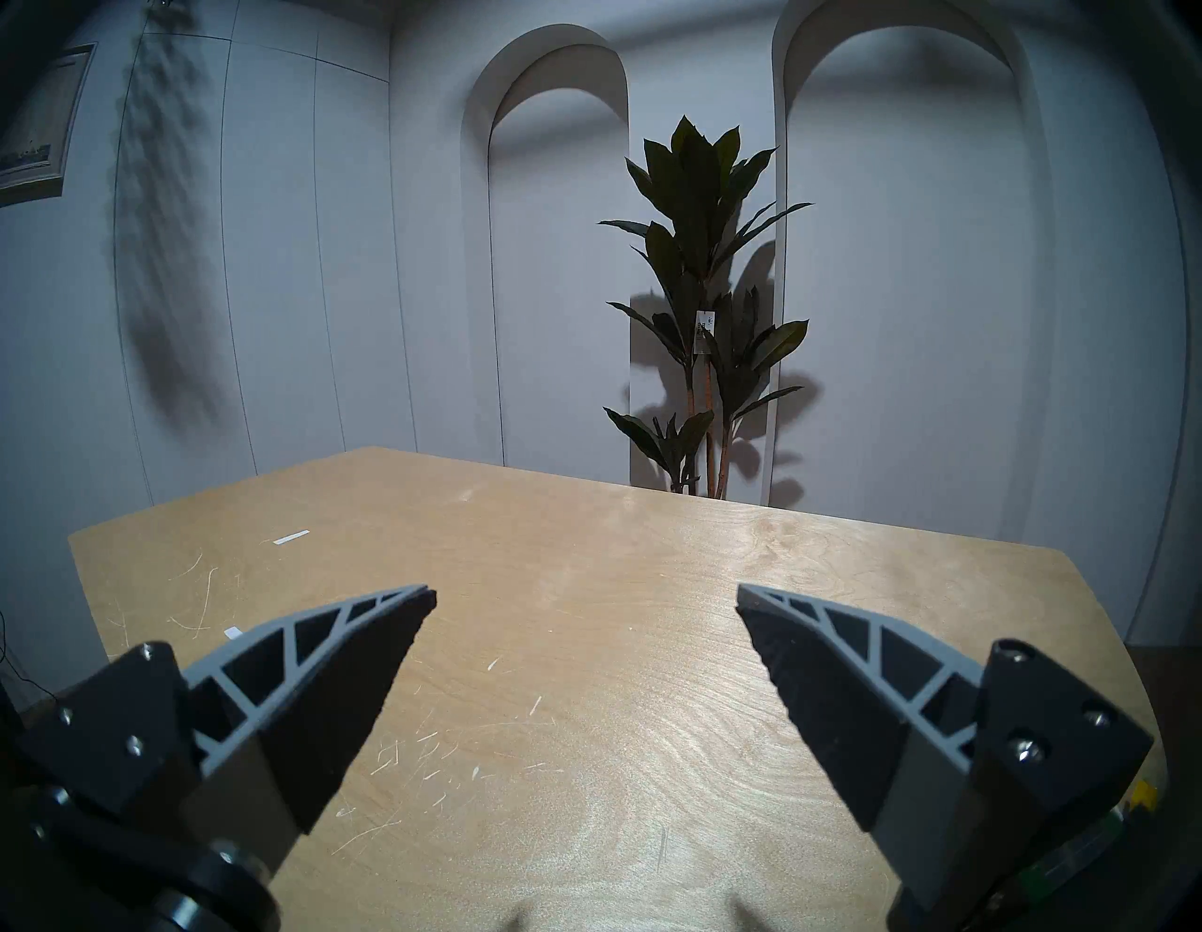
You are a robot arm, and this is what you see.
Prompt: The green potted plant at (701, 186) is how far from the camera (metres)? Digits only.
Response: 1.124

